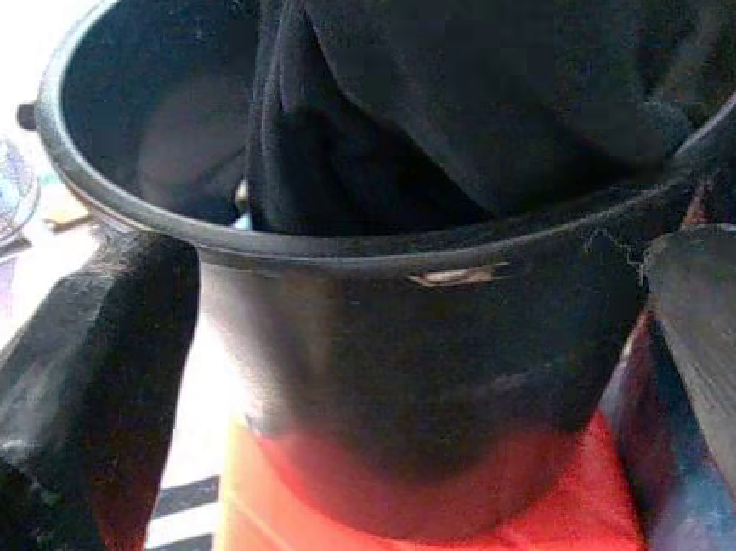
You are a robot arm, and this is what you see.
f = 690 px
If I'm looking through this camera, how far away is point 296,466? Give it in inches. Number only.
15.4
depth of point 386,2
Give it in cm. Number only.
14.9
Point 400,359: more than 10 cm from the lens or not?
yes
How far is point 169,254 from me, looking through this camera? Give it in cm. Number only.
9.2
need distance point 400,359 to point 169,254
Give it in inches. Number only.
6.5
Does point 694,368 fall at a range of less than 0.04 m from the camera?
no
